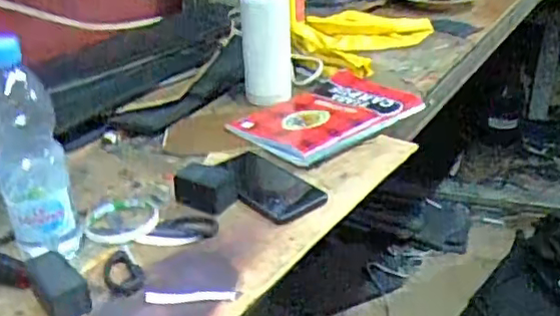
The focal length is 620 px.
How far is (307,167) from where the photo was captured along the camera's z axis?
793mm

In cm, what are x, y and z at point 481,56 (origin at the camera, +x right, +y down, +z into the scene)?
(41.2, -20.7, 125.2)

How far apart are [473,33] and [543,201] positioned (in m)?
0.974

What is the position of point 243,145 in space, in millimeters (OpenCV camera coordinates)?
(-49, -16, 848)

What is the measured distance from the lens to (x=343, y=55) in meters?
1.066

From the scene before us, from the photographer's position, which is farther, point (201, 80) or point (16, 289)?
point (201, 80)

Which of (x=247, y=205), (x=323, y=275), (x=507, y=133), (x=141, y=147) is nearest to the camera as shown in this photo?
(x=247, y=205)

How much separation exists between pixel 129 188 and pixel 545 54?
5.670 feet

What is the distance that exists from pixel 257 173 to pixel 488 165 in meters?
1.482

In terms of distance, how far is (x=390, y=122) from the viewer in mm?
877

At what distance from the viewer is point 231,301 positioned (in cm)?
59.5

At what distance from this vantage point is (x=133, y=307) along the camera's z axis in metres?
0.589

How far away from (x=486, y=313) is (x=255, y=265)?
38.59 inches

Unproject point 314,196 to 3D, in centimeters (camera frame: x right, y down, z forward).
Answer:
(4.1, 4.5, 73.0)

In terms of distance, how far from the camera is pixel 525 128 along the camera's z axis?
7.248 feet

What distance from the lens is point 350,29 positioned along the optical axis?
3.831ft

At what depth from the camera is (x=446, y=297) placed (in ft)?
5.590

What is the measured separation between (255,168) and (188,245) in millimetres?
141

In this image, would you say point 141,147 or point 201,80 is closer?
point 141,147

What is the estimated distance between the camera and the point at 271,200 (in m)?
0.731

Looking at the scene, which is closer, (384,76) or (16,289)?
(16,289)

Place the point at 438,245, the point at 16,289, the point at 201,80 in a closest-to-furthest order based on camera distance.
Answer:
the point at 16,289
the point at 201,80
the point at 438,245

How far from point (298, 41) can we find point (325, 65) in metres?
0.071
